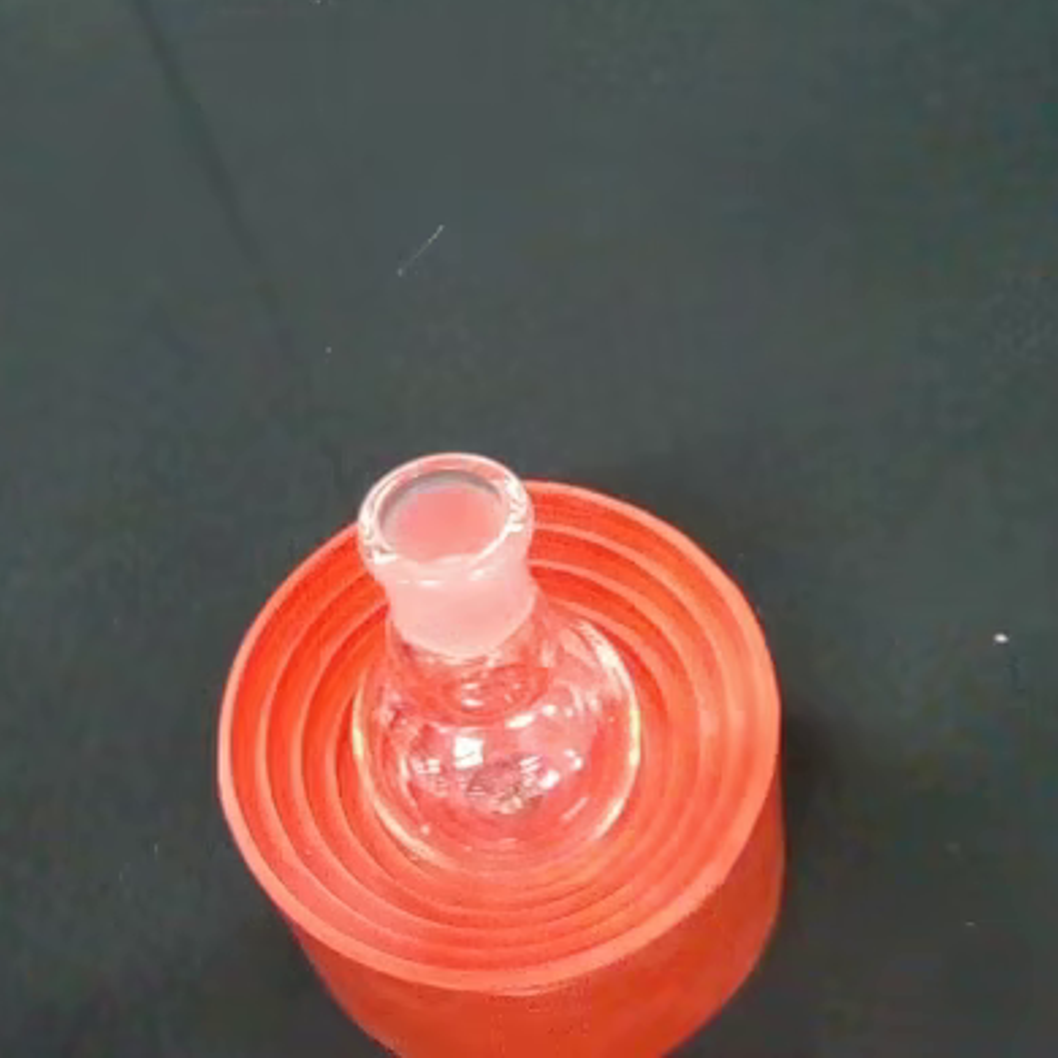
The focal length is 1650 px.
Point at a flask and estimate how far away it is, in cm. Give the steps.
Location: (478, 693)
Opposite edges: (380, 667), (621, 664)
Apparent span = sqrt((621 - 380)**2 + (667 - 664)**2) = 241 px
True span ~ 4.1 cm
Depth = focal length * true span / apparent span = 1650 * 4.1 / 241 = 28.1 cm
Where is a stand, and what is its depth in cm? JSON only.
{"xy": [321, 839], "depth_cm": 28.1}
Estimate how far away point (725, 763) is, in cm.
27.0
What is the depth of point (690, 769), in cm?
27.4
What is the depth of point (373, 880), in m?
0.276
